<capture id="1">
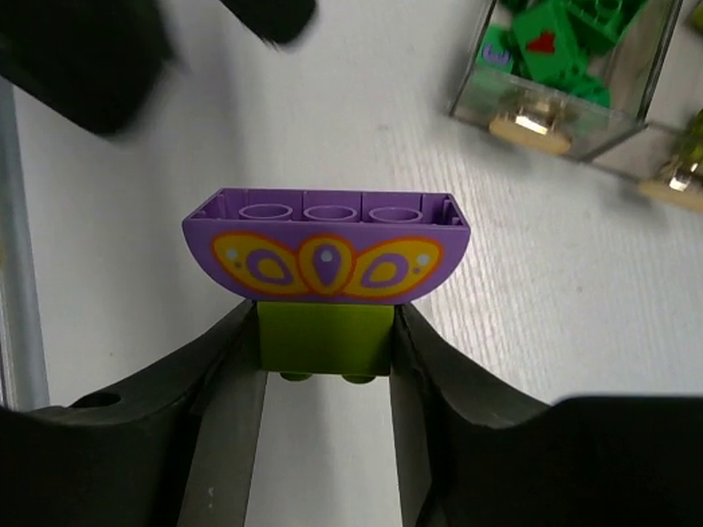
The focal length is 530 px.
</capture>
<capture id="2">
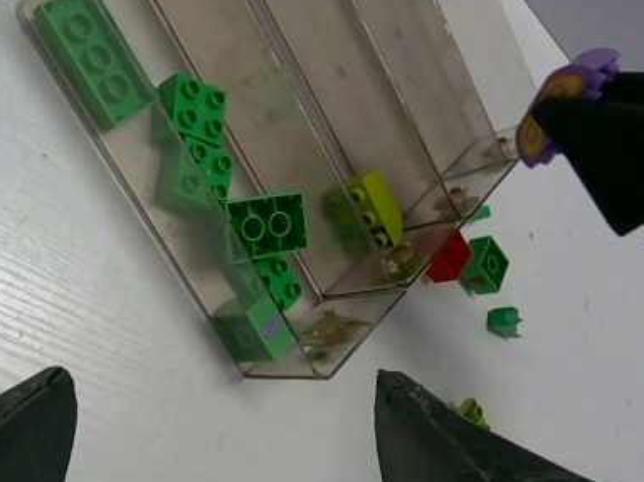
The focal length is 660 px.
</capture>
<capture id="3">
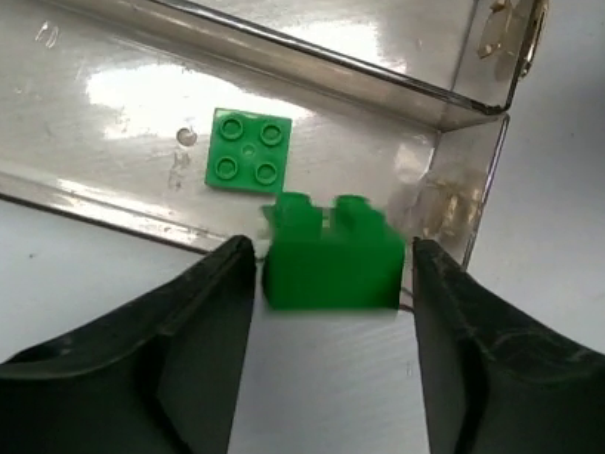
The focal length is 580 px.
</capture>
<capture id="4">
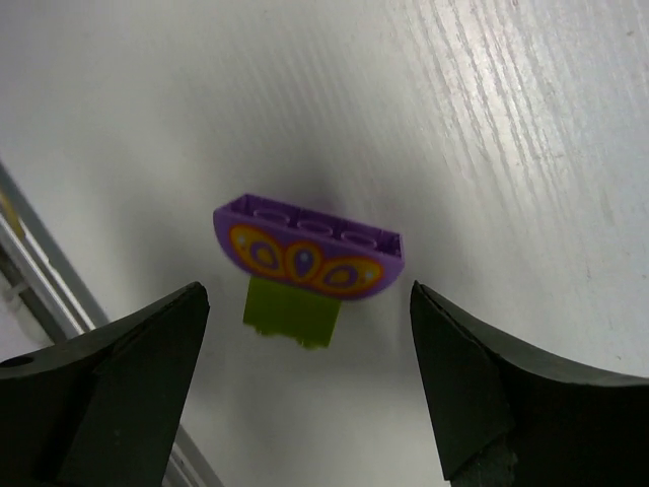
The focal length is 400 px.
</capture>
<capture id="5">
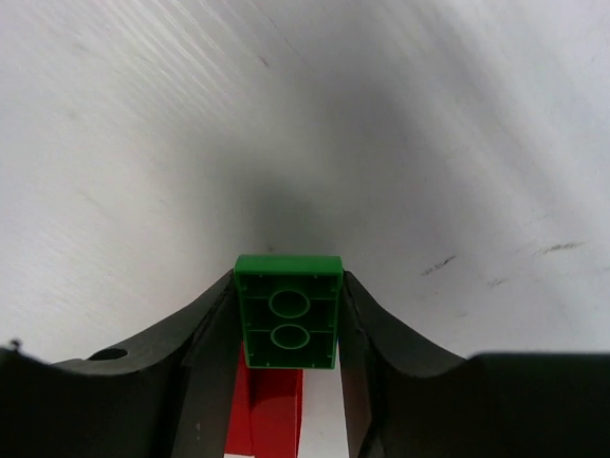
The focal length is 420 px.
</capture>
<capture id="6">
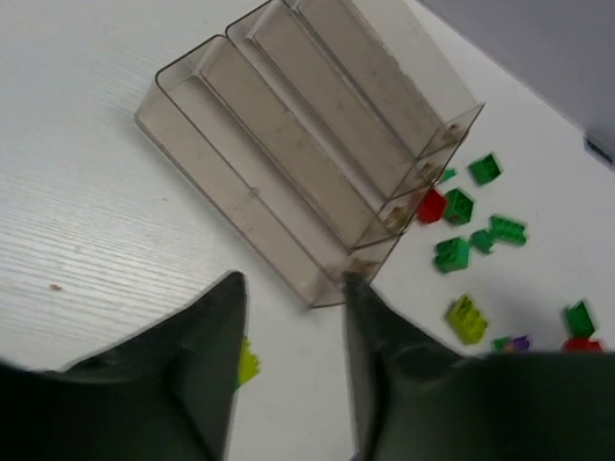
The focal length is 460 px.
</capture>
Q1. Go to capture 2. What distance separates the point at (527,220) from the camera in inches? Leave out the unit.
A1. 24.1

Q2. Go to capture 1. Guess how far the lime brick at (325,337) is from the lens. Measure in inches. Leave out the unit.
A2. 4.9

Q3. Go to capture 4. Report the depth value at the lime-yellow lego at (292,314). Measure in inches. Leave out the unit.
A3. 5.3

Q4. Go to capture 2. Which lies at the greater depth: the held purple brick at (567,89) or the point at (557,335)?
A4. point at (557,335)

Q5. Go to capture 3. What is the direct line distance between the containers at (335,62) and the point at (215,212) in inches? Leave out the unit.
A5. 3.6

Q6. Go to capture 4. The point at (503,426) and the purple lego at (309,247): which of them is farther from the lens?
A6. purple lego at (309,247)

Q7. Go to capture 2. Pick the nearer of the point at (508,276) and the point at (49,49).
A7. point at (49,49)

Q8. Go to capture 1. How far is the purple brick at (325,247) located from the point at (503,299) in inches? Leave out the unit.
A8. 7.6

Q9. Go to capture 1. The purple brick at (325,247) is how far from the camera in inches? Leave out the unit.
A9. 4.5

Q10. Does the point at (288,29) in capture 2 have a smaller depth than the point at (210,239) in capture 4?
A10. no

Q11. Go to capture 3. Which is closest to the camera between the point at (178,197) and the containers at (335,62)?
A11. containers at (335,62)

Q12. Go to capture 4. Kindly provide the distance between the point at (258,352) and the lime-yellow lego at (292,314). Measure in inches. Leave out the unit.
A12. 2.2

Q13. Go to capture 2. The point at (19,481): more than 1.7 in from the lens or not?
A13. yes

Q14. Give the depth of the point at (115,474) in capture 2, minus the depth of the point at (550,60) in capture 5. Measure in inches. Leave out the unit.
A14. 7.2

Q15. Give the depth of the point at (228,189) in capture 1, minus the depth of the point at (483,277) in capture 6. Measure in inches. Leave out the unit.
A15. -16.5

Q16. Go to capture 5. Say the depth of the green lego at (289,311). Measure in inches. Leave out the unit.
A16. 5.2

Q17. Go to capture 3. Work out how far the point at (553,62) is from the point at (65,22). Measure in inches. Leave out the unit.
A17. 8.8

